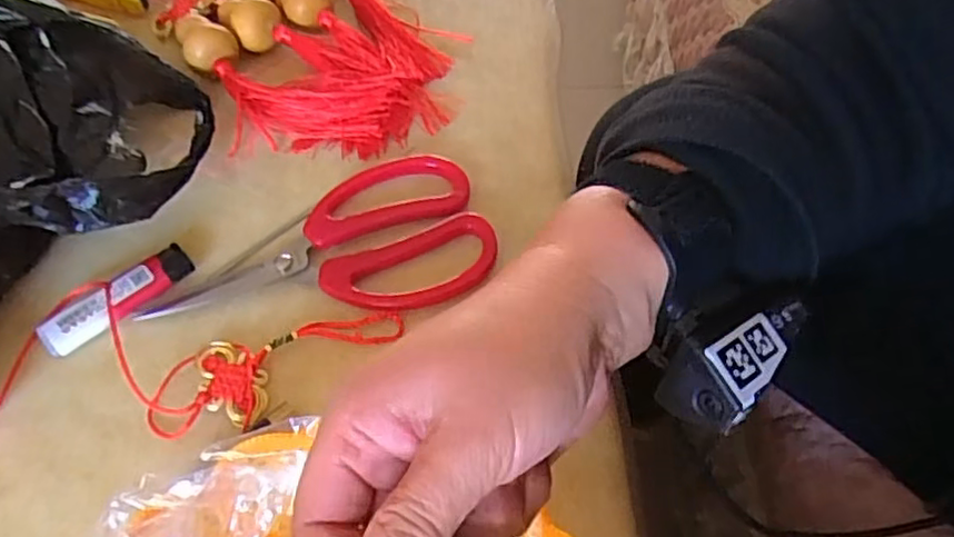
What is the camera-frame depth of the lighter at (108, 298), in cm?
38.1
